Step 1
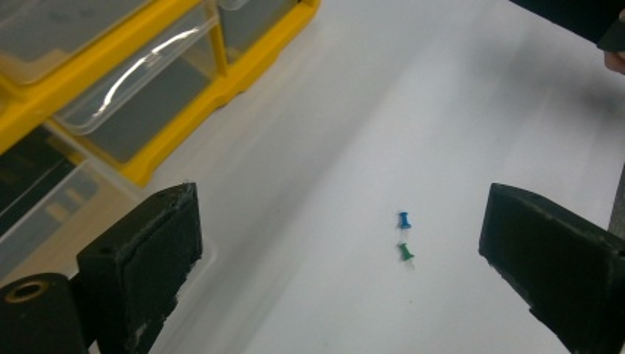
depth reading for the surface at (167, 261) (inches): 3
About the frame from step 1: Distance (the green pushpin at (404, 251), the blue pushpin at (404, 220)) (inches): 1
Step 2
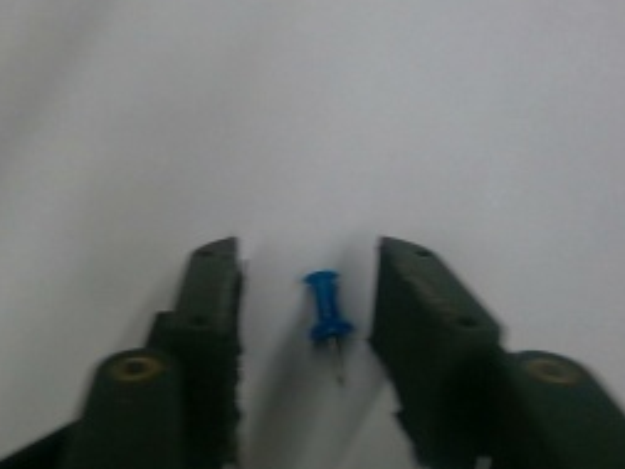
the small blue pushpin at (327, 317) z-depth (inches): 4
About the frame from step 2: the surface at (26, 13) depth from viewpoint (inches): 5
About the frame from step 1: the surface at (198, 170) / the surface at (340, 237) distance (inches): 5
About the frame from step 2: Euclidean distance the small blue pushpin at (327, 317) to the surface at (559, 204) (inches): 2
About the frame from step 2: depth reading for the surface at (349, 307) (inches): 5
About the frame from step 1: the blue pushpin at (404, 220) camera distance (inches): 11
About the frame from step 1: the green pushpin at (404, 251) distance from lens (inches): 10
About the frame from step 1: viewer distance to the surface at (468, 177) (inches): 12
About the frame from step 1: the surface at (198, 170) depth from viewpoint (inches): 11
